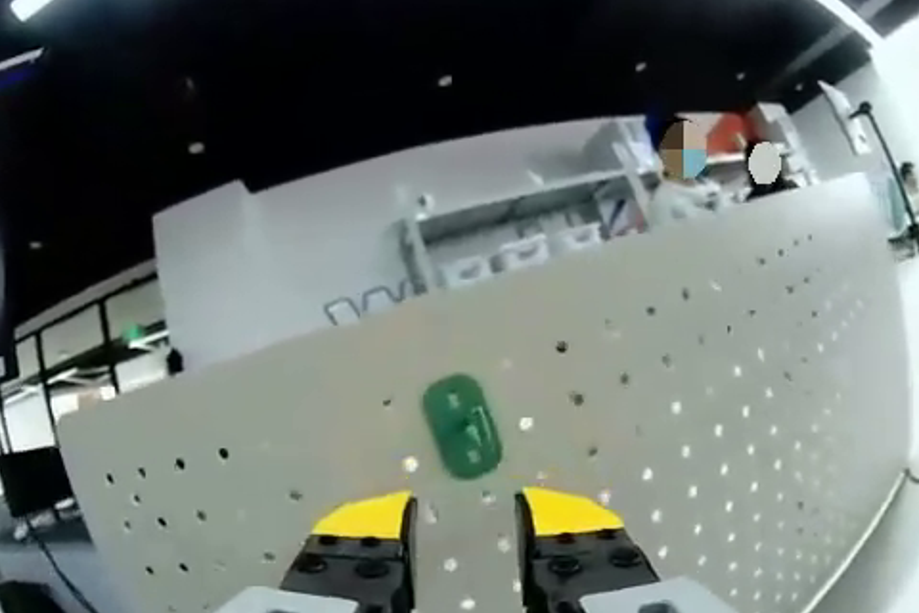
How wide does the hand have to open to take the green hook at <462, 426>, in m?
0.025 m
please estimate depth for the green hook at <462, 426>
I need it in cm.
16.3 cm
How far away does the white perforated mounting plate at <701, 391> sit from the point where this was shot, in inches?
7.2 in
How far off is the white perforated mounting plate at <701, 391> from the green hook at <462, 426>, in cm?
12.7 cm
